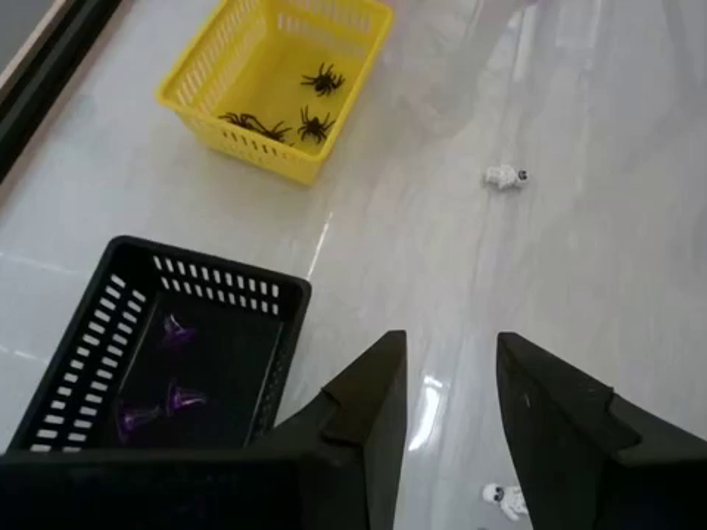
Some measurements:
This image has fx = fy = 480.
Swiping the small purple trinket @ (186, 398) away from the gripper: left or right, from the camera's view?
left
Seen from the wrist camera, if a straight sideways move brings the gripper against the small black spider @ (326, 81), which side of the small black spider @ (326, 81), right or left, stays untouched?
left
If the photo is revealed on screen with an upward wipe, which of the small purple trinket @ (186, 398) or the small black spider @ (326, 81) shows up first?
the small purple trinket
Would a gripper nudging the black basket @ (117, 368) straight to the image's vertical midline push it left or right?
right
